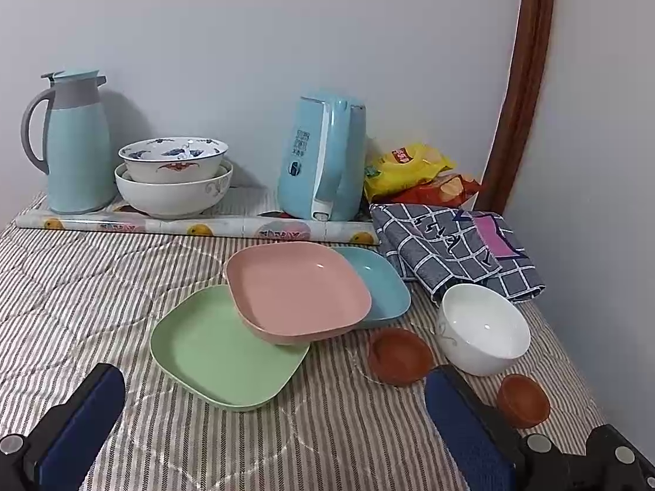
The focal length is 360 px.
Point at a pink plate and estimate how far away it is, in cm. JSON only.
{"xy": [296, 291], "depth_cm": 39.8}
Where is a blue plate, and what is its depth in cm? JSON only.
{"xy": [390, 294], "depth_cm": 44.3}
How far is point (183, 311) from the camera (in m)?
0.375
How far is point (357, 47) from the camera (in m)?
0.564
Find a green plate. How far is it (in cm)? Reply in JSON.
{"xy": [202, 342], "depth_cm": 36.5}
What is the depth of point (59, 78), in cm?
43.0
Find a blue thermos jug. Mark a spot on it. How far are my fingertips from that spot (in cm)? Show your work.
Where the fingertips would meet: at (275, 357), depth ≈ 13.1 cm
Blue thermos jug: at (326, 152), depth ≈ 47.1 cm
Ahead = object depth - fingertip depth = 47.1 - 13.1 = 34.0 cm
Right of the fingertips ≈ 6.9 cm
Down from the fingertips ≈ -18.7 cm
Distance = sqrt(ahead^2 + right^2 + down^2) = sqrt(34.0^2 + 6.9^2 + (-18.7)^2) = 39.4 cm
